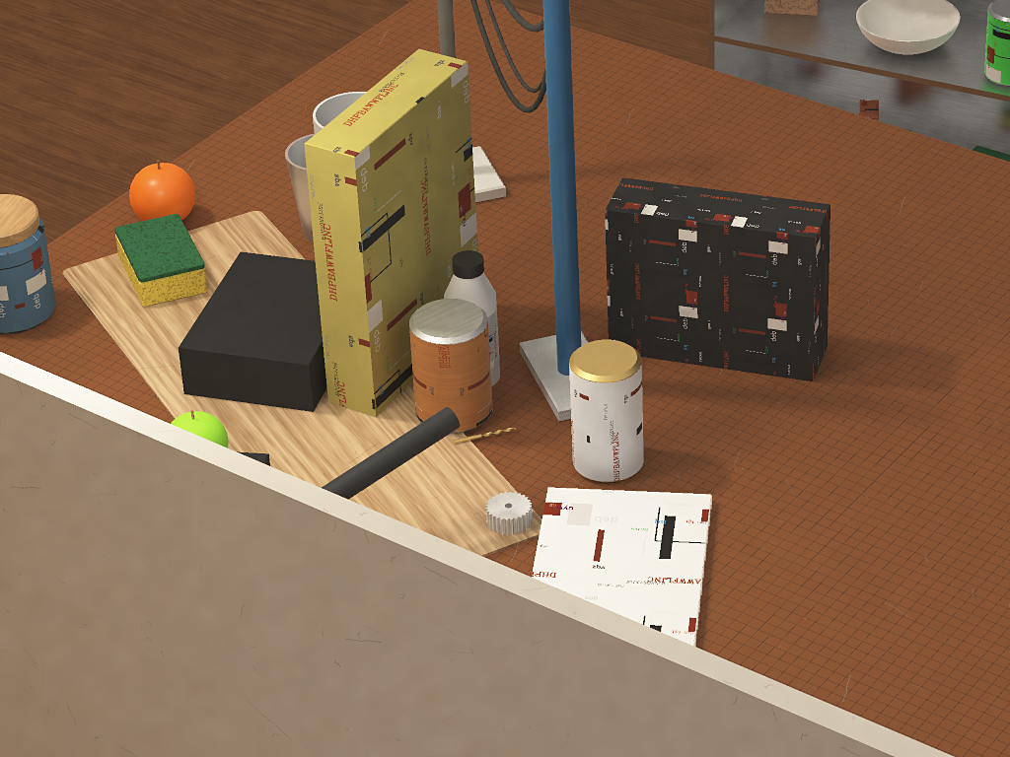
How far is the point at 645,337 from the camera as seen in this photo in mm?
2967

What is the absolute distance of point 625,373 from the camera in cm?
275.2

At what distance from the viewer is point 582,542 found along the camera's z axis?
2731 mm

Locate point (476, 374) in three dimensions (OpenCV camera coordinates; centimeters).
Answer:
(-2.6, -0.4, 285.5)

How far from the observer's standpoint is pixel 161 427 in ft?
7.135

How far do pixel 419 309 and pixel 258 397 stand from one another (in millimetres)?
191

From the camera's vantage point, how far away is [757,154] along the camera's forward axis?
10.777ft

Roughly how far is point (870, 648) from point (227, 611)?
653 millimetres

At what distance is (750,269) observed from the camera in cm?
288.3

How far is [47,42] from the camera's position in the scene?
5.472 m

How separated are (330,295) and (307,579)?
2.471 ft

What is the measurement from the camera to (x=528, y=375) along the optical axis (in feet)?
9.730

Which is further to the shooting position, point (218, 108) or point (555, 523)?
point (218, 108)

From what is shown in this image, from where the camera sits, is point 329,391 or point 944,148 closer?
point 329,391

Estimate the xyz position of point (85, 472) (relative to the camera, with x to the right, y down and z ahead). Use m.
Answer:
(-0.309, 0.069, 2.237)

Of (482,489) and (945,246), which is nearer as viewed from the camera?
(482,489)

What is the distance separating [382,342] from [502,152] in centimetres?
49.0
